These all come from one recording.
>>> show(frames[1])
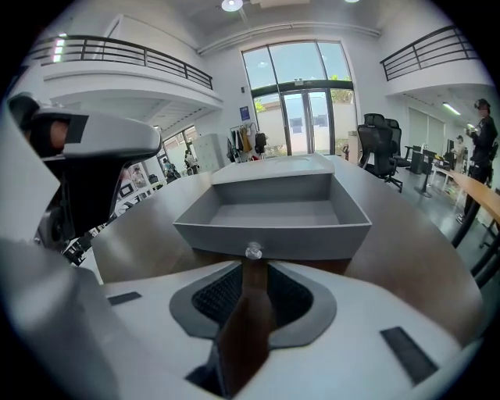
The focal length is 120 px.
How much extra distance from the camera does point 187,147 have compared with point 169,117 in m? 1.60m.
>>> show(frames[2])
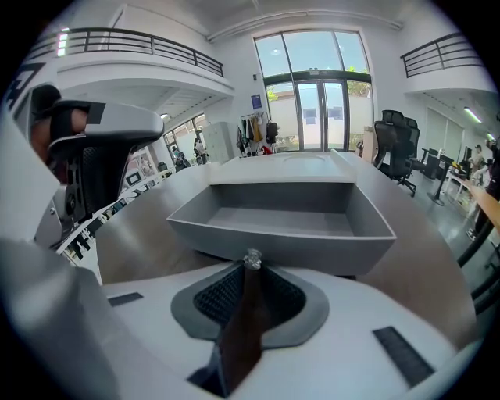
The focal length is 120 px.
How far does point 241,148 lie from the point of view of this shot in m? 3.96m.
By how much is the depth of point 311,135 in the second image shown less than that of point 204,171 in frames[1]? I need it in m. 1.01m.
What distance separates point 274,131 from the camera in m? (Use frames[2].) 3.25m.
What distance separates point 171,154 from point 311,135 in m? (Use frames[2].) 6.90m.
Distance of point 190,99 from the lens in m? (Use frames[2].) 2.87m.
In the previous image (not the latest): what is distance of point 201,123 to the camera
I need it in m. 3.92m.
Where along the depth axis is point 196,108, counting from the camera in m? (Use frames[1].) 3.36m.
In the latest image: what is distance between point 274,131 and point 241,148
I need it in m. 1.33m.
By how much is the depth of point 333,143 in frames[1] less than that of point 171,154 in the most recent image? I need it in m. 2.09m.
